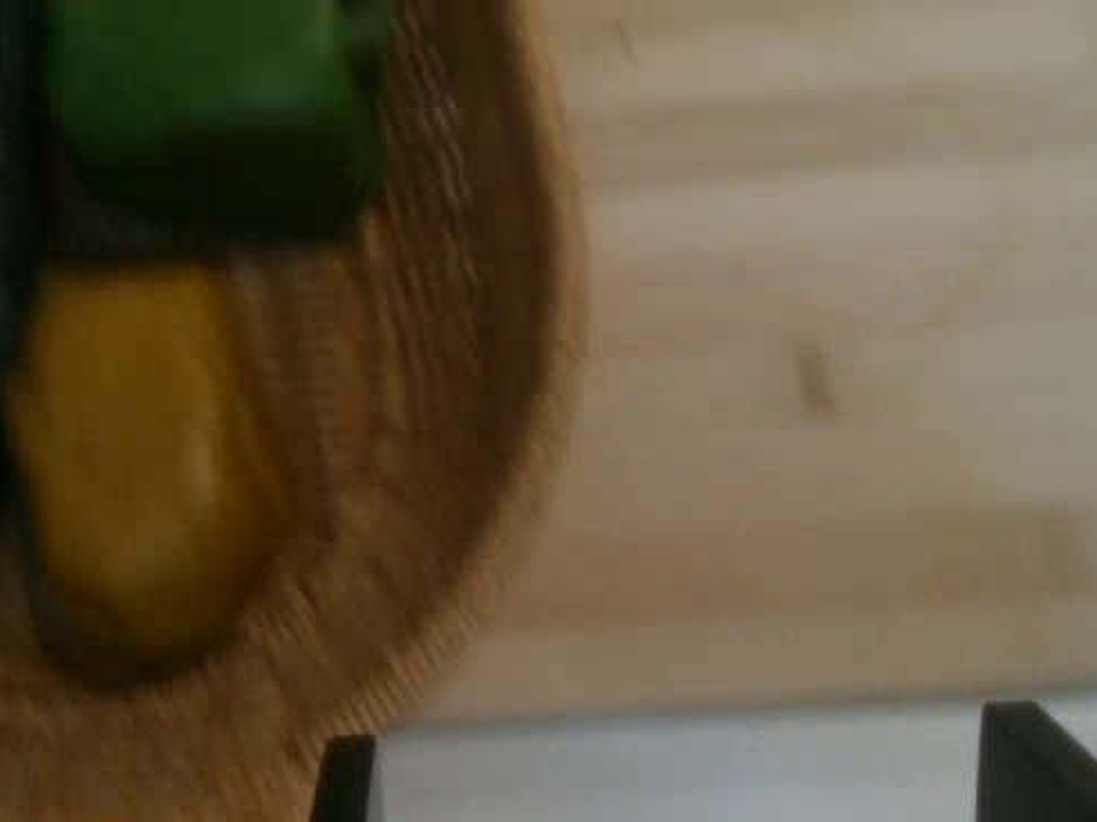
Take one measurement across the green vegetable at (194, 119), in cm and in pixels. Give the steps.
Real size ≈ 7.8 cm
Endpoints: (54, 119), (377, 119)
Size in pixels = 377 - 54 = 323 px
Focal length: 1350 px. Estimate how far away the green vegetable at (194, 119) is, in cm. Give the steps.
Distance = focal length * real size / size in pixels = 1350 * 7.8 / 323 = 32.6 cm
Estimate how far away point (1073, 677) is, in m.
0.33
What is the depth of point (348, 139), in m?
0.33
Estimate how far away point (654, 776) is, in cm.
33.0
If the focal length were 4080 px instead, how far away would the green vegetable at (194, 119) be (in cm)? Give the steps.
Distance = focal length * real size / size in pixels = 4080 * 7.8 / 323 = 98.5 cm
